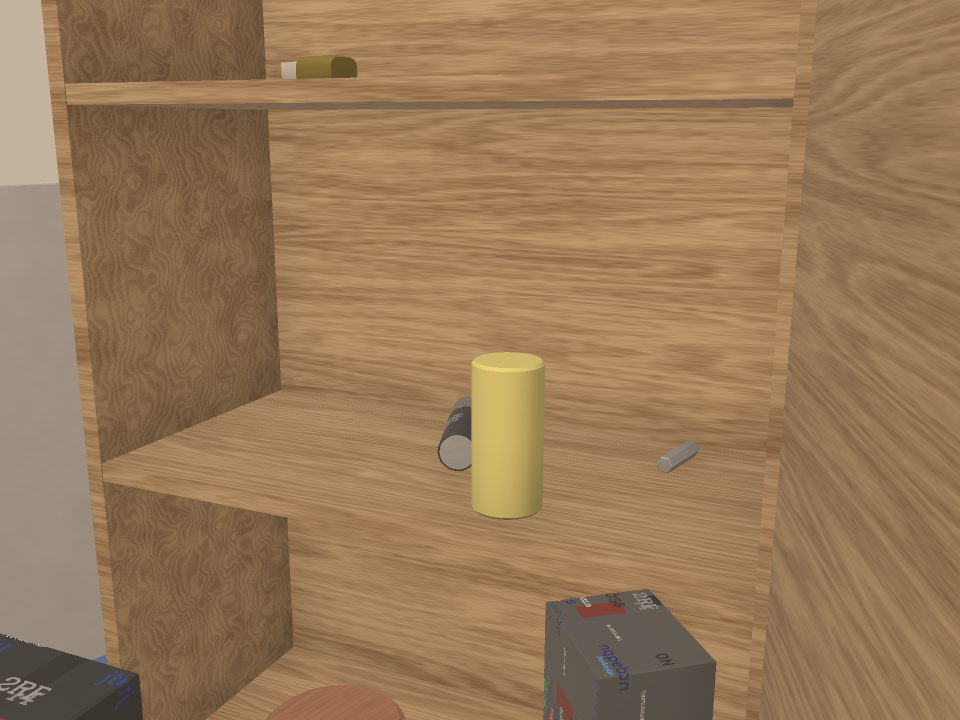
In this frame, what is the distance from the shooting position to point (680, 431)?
0.547m

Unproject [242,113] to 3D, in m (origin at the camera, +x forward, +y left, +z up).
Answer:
(0.591, 0.147, 0.152)

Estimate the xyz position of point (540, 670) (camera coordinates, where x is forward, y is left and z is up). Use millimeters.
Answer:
(621, -39, -201)

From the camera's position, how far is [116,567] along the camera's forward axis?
0.531m

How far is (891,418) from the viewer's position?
0.785 ft

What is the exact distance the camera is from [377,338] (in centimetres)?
61.7

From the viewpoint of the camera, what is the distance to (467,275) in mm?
581

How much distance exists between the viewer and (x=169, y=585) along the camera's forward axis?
0.573m

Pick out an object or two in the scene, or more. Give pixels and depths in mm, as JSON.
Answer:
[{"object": "battery", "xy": [457, 437], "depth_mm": 499}]

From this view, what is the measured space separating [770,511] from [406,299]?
0.298 meters

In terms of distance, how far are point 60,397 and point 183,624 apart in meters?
0.483

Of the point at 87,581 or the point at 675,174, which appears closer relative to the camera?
the point at 675,174

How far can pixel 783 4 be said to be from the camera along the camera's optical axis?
18.79 inches

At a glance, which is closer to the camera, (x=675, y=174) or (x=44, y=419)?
(x=675, y=174)

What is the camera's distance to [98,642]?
3.476 feet

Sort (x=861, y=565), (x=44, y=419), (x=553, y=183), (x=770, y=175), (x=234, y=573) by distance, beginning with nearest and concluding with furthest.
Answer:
(x=861, y=565) < (x=770, y=175) < (x=553, y=183) < (x=234, y=573) < (x=44, y=419)

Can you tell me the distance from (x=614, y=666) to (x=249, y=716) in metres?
0.277

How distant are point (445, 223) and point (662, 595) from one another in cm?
25.9
